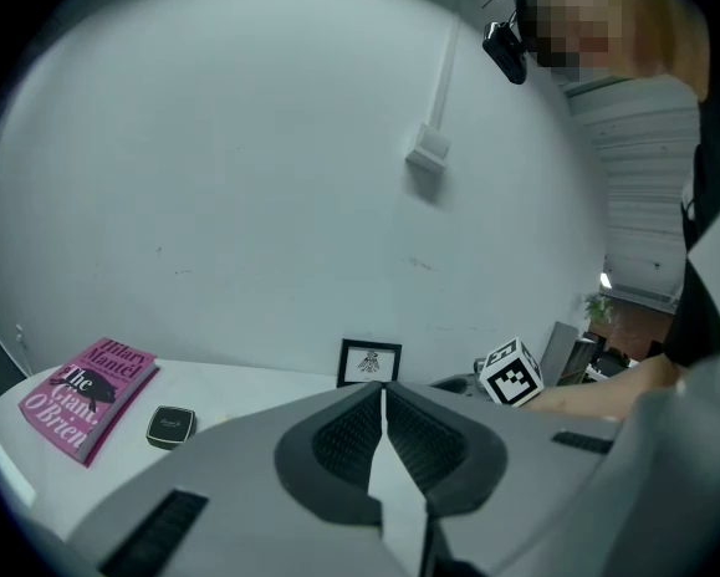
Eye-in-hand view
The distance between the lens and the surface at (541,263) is 0.558 m.
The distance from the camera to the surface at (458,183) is 0.413 m.
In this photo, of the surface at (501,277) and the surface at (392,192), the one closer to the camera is the surface at (392,192).
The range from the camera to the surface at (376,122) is 0.342 m.
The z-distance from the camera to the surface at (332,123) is 0.325 m.
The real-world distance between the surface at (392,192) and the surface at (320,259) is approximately 0.215 m.
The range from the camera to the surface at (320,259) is 0.382 m.
